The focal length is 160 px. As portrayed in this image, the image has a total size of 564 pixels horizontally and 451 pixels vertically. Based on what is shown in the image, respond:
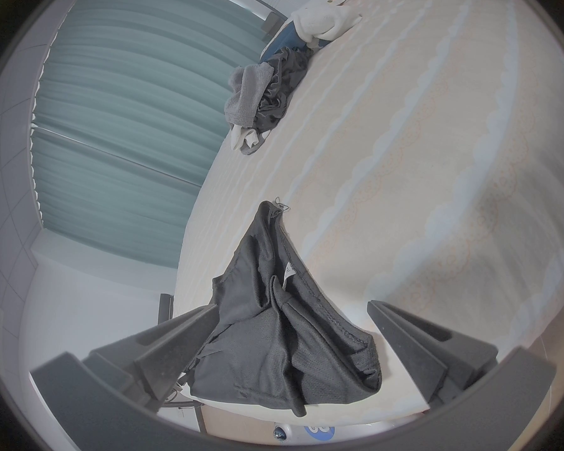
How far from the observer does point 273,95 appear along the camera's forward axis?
29.1cm

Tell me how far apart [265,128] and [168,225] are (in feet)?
6.904

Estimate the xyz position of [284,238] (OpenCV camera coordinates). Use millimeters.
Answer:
(3, 15, 186)

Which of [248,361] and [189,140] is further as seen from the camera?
[189,140]

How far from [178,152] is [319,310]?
181.1 centimetres

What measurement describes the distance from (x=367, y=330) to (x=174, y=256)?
9.155 ft

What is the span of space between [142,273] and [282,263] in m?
2.883

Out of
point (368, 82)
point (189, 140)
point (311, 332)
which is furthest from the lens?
point (189, 140)

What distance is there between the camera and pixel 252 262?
201 millimetres

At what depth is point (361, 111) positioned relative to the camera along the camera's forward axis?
14.3 centimetres

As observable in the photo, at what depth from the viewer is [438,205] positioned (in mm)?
74

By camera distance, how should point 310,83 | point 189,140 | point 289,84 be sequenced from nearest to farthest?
point 310,83, point 289,84, point 189,140

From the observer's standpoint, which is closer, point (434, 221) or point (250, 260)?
point (434, 221)

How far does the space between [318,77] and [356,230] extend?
0.316 m

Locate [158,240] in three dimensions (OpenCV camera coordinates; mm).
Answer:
(-1711, 203, 1957)

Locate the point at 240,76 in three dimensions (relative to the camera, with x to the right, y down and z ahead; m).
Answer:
(-0.098, -0.339, 0.287)

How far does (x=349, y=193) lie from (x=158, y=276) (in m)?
2.949

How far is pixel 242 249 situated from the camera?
0.228m

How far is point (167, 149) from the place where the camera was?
131.5cm

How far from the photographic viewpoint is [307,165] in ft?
0.639

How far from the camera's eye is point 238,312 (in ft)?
0.667

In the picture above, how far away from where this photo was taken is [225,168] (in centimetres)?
64.4

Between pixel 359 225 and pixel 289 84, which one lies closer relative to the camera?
pixel 359 225
